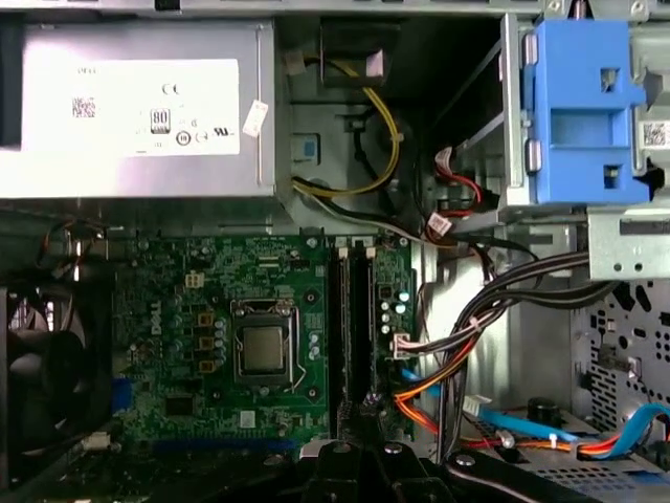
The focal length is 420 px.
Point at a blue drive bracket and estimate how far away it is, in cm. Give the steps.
Pixel: (582, 94)
Edges: (528, 114), (632, 110)
Size in pixels = sqrt((632 - 528)^2 + (114 - 110)^2) = 104 px
Real size ≈ 4.4 cm
Distance from the camera = focal length * real size / size in pixels = 420 * 4.4 / 104 = 17.8 cm
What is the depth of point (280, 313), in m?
0.323
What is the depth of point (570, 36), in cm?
18.1
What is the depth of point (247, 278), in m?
0.326
